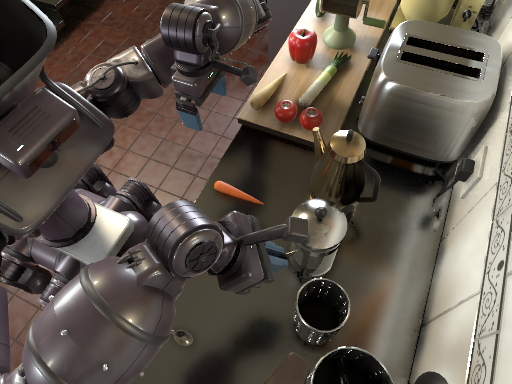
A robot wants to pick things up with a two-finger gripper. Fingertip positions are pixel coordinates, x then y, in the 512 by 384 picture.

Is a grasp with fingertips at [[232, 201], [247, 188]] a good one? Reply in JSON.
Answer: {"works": true}

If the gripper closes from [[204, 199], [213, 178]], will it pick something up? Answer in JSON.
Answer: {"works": false, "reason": "misses"}

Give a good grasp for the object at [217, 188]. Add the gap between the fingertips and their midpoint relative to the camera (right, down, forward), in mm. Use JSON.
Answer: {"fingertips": [[219, 197], [242, 185]], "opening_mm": 64, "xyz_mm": [-61, 0, 891]}

